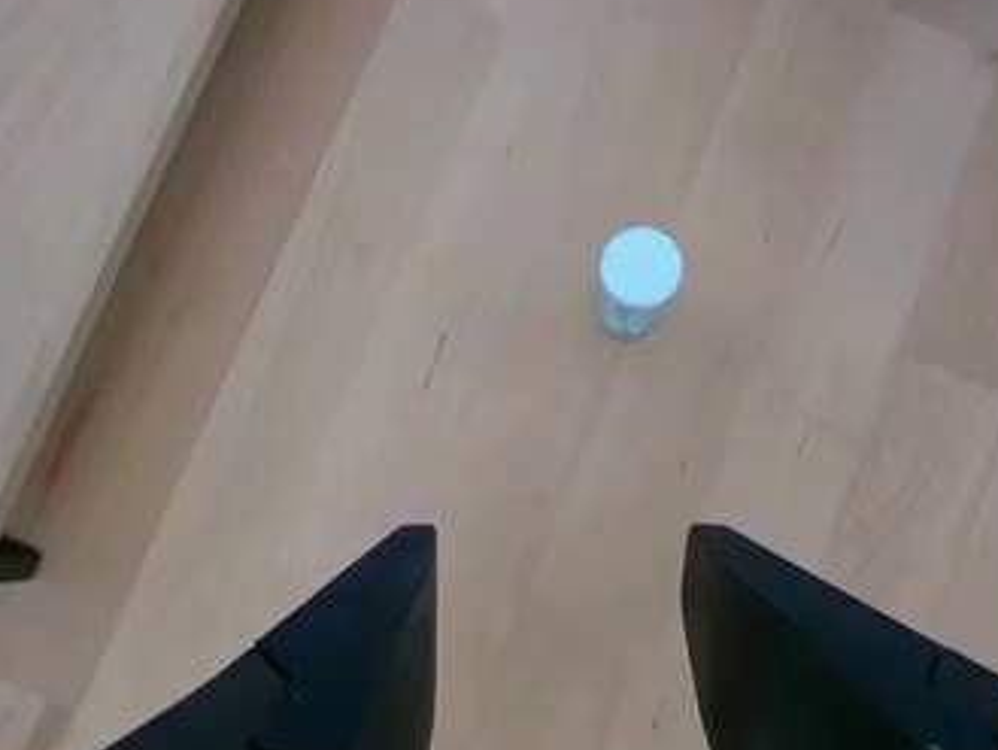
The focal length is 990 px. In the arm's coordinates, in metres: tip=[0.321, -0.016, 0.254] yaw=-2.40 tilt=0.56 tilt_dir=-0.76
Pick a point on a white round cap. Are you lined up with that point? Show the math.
White round cap: pixel (644, 262)
Where the gripper would land: (525, 608)
Offset right in the picture ≈ 0.039 m
Offset up in the picture ≈ 0.111 m
Picture right, in the arm's axes = (cos(yaw), sin(yaw)) = (cos(-2.40), sin(-2.40)) = (-0.737, -0.675)
Picture up, in the arm's axes = (-sin(yaw), cos(yaw)) = (0.675, -0.737)
Move = offset right × picture right + offset up × picture up = 0.039 × (-0.737, -0.675) + 0.111 × (0.675, -0.737) = (0.046, -0.108) m
New position = tip + move = (0.321, -0.016) + (0.046, -0.108) = (0.367, -0.124) m
Distance to move = √(0.046² + (-0.108)²) = 0.117 m
Lined up (within 0.02 m)? 0.117 ≥ 0.02, so no
